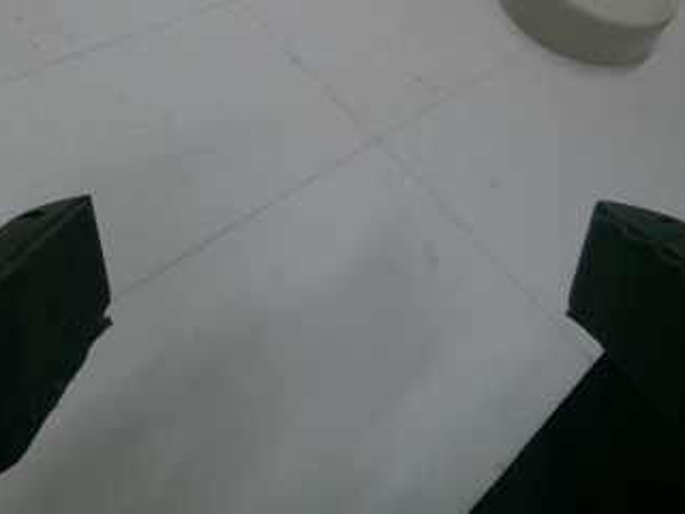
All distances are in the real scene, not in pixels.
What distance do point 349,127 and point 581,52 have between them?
128 millimetres

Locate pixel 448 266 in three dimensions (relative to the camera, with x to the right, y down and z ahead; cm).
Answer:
(3.6, 0.3, 16.0)

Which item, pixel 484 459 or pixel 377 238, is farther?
pixel 377 238

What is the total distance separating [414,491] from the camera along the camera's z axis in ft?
0.41

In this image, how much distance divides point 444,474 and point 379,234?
0.248 feet

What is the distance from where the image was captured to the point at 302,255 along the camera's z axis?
0.15 metres

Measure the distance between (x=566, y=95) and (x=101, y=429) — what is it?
224 millimetres

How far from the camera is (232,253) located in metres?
0.14

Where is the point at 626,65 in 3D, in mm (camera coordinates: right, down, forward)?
(139, -94, 237)

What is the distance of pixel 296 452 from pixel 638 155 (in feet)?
0.62

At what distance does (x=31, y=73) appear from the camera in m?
0.16

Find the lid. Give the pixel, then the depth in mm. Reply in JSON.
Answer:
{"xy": [596, 24], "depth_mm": 215}

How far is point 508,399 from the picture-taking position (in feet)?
0.47

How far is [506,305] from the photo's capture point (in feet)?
0.52

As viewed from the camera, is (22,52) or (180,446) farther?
(22,52)

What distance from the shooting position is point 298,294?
0.14 meters

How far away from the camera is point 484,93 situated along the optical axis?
0.670 feet

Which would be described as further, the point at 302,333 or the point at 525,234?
the point at 525,234
